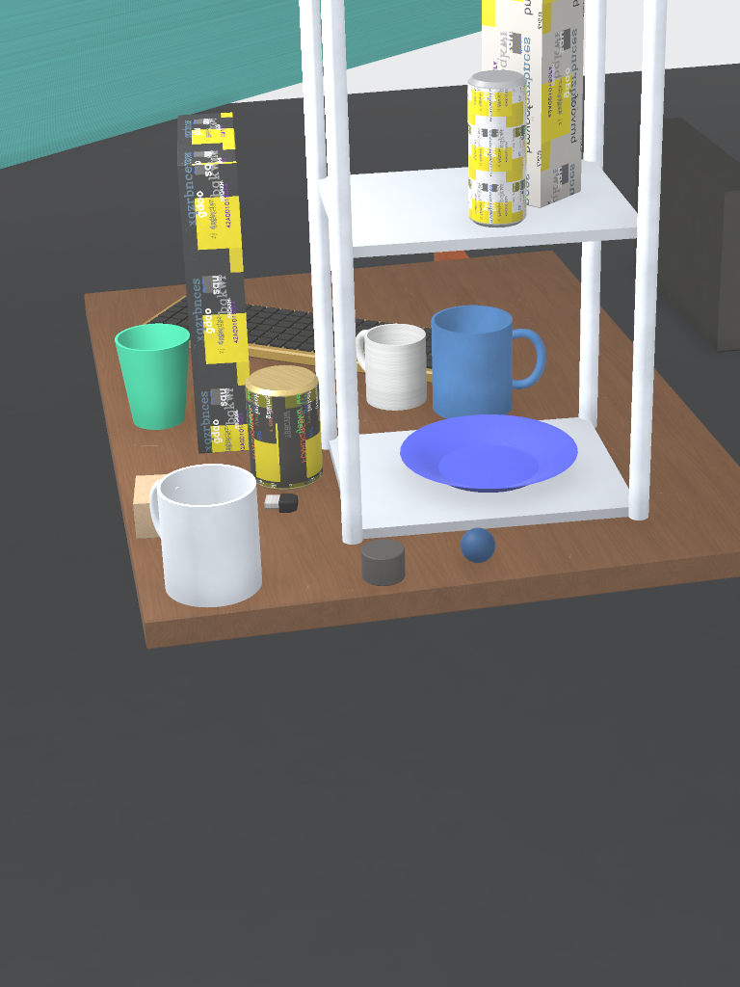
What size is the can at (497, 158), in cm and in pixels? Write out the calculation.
True size ≈ 13.9 cm
Edge pixels: (497, 70), (497, 226)
Apparent size = 226 − 70 = 156 px
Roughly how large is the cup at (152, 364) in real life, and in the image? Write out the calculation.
True size ≈ 11.8 cm
Edge pixels: (152, 324), (152, 429)
Apparent size = 429 − 324 = 105 px
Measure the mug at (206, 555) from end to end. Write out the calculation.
True size ≈ 13.4 cm
Edge pixels: (201, 465), (210, 606)
Apparent size = √((210 − 201)² + (606 − 465)²) = 141 px
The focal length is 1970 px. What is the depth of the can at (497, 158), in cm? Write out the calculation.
Distance from the camera = focal length × true size / apparent size = 1970 × 13.9 / 156 = 175.5 cm
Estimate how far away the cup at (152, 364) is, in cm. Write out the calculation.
Distance from the camera = focal length × true size / apparent size = 1970 × 11.8 / 105 = 221.4 cm
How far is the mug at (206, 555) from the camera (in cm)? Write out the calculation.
Distance from the camera = focal length × true size / apparent size = 1970 × 13.4 / 141 = 187.2 cm
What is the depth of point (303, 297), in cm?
249.4
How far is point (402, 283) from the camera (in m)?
2.528
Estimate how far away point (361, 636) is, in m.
3.278
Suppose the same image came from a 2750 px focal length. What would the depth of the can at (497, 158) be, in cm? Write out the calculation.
Distance from the camera = focal length × true size / apparent size = 2750 × 13.9 / 156 = 245.0 cm
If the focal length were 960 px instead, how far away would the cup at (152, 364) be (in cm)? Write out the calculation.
Distance from the camera = focal length × true size / apparent size = 960 × 11.8 / 105 = 107.9 cm
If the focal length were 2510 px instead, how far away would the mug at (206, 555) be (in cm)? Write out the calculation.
Distance from the camera = focal length × true size / apparent size = 2510 × 13.4 / 141 = 238.5 cm
